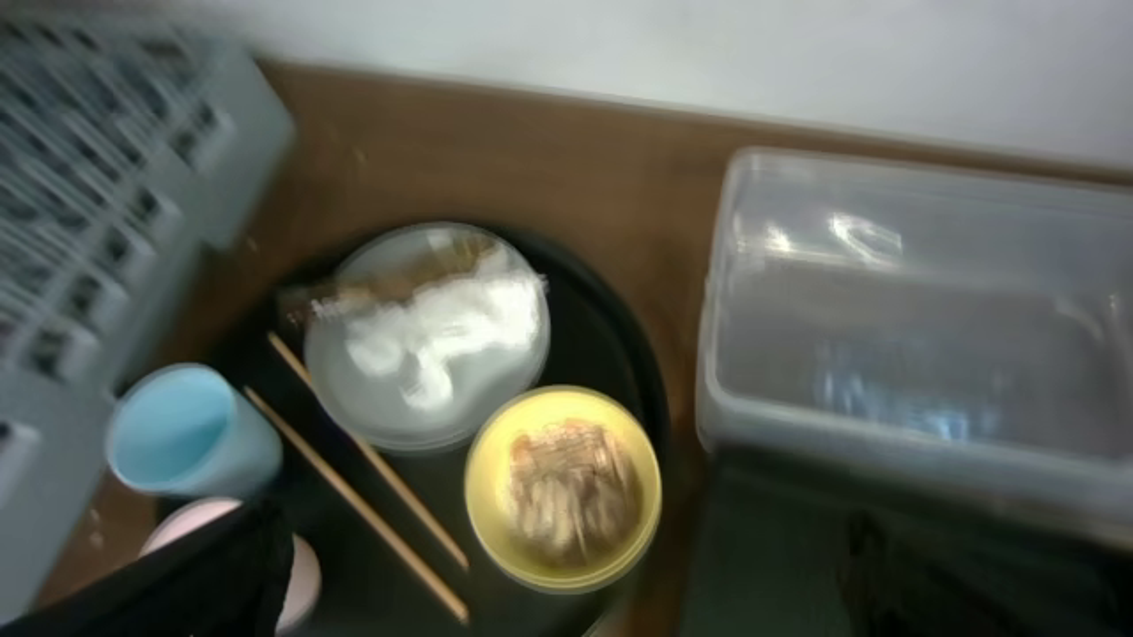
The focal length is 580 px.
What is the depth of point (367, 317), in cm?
44.3
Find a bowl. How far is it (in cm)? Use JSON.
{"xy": [544, 406], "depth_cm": 38.9}
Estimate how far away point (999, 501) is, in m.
0.365
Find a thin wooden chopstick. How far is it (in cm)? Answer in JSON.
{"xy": [415, 563], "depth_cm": 37.8}
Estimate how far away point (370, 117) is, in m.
0.585
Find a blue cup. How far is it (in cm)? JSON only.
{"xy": [195, 445], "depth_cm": 38.0}
